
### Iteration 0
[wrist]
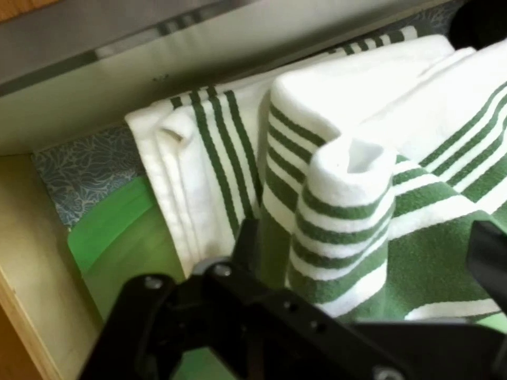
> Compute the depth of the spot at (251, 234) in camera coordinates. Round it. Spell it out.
fourteen centimetres
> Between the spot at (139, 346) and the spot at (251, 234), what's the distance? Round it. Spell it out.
six centimetres
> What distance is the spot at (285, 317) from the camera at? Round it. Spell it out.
nine centimetres

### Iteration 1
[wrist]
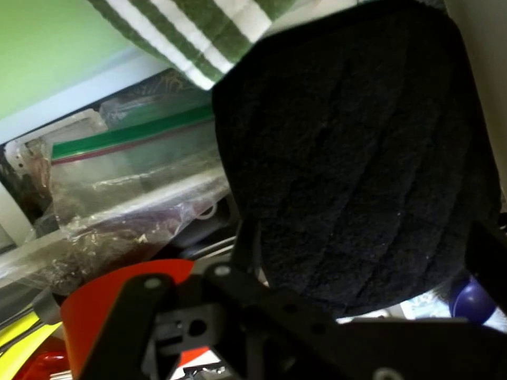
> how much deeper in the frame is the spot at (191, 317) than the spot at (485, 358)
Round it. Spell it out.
three centimetres
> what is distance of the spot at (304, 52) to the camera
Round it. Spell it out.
twenty centimetres
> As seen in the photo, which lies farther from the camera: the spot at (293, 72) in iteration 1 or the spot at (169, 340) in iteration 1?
the spot at (293, 72) in iteration 1
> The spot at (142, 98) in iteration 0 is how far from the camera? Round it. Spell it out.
twenty-seven centimetres
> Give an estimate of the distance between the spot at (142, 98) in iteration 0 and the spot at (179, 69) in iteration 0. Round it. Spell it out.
five centimetres
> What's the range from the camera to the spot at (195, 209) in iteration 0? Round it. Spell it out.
twenty-five centimetres
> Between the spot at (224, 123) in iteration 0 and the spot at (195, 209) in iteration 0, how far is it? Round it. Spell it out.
six centimetres
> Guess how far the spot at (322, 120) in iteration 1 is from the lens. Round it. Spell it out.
twenty-one centimetres
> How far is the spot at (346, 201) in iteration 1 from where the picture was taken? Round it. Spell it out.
twenty-one centimetres
